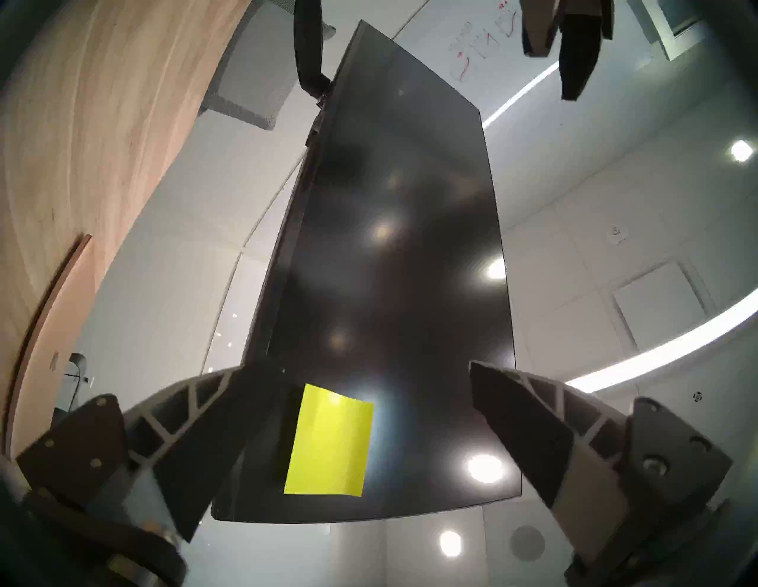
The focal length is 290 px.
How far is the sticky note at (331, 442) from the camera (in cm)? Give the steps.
Physical span ≈ 7.6 cm
Edges: (322, 494), (341, 395)
Span in the image = √((341 − 322)² + (494 − 395)²) = 101 px
Distance from the camera = focal length × physical span ÷ span in the image = 290 × 7.6 ÷ 101 = 21.8 cm
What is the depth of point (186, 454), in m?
0.060
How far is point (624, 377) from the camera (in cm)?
136.1
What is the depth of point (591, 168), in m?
2.063
